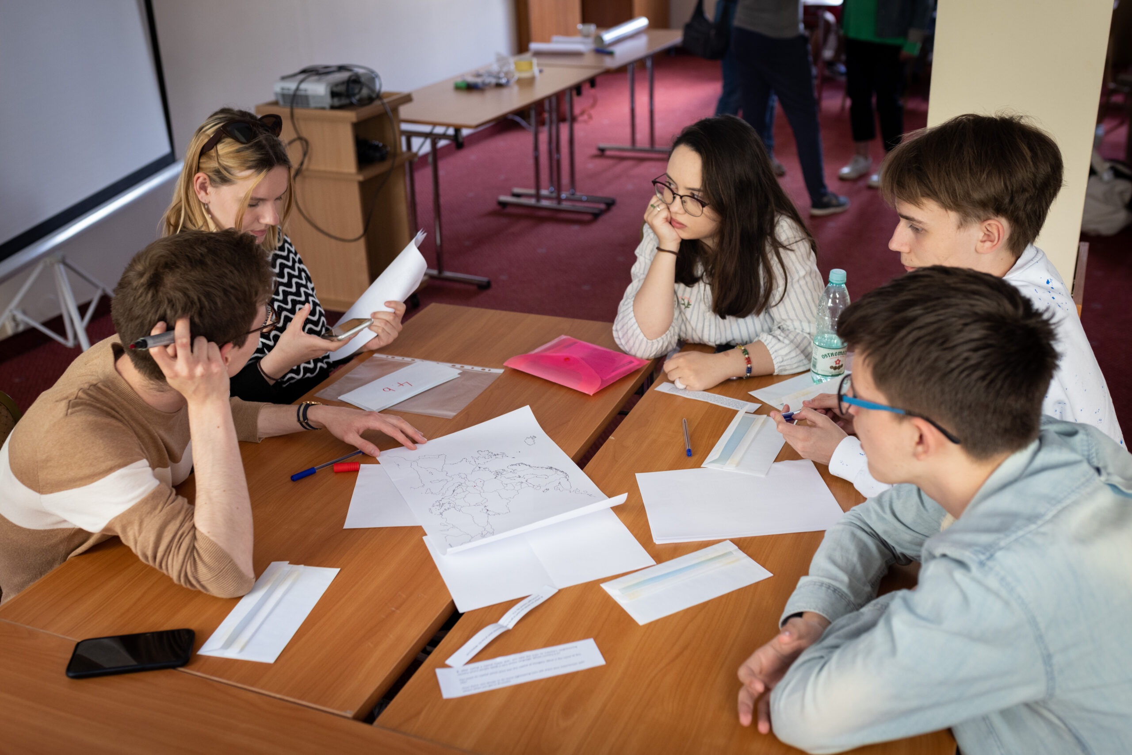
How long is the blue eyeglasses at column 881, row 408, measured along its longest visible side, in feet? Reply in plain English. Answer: That's around 0.5 feet.
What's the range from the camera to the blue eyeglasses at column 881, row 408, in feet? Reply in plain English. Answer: Around 5.2 feet.
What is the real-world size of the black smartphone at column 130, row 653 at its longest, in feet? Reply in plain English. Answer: Estimated 0.5 feet.
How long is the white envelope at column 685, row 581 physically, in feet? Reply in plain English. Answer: 0.7 feet, roughly.
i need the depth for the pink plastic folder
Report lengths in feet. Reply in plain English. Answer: Estimated at 7.8 feet.
